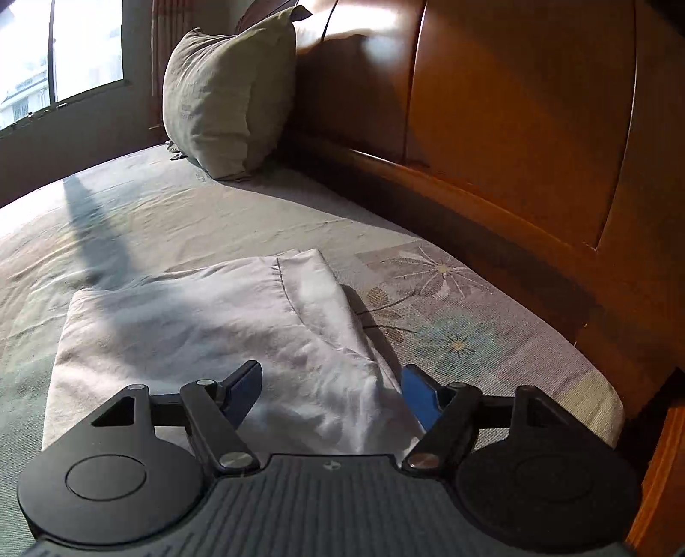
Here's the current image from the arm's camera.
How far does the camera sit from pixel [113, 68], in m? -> Roughly 1.528 metres.
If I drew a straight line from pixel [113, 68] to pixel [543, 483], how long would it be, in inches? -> Roughly 112.8 inches.
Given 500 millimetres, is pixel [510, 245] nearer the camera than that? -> Yes.
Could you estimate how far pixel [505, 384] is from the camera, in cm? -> Roughly 19.0 centimetres.
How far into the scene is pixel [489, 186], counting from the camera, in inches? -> Roughly 10.8 inches.
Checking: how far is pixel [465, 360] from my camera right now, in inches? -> Roughly 8.3 inches.
